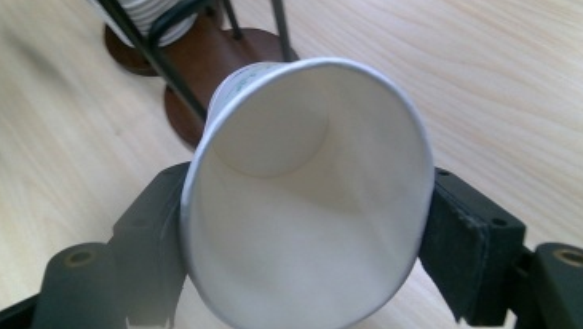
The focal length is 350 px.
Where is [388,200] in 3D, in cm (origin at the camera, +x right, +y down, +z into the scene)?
(2.8, 1.0, 10.1)

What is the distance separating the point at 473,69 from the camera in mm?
245

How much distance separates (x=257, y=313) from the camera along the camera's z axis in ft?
0.280

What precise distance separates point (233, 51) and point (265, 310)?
0.218 metres

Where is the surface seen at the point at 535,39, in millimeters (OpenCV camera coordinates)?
(168, -86, 247)

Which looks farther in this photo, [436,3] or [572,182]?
[436,3]

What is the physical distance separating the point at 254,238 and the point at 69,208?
0.664 ft

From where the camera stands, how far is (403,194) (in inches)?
3.76

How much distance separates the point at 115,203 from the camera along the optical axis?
0.242 metres

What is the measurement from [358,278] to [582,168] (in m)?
0.193

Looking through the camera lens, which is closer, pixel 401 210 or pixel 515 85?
pixel 401 210

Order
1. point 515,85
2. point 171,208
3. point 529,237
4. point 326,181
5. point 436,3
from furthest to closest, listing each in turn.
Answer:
point 436,3, point 515,85, point 529,237, point 326,181, point 171,208

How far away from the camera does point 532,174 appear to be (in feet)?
0.704

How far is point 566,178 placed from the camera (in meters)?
0.212

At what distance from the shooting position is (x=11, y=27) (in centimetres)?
32.5

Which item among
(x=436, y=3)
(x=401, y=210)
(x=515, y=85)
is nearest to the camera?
(x=401, y=210)

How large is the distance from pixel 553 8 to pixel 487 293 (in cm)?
26.8

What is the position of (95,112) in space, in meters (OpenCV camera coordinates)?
(-0.161, -0.043, 0.274)

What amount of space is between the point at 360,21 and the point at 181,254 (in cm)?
24.8

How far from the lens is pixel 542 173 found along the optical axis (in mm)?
214

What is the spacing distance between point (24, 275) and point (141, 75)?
0.172 meters

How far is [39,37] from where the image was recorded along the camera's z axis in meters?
0.315

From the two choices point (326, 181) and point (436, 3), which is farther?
point (436, 3)
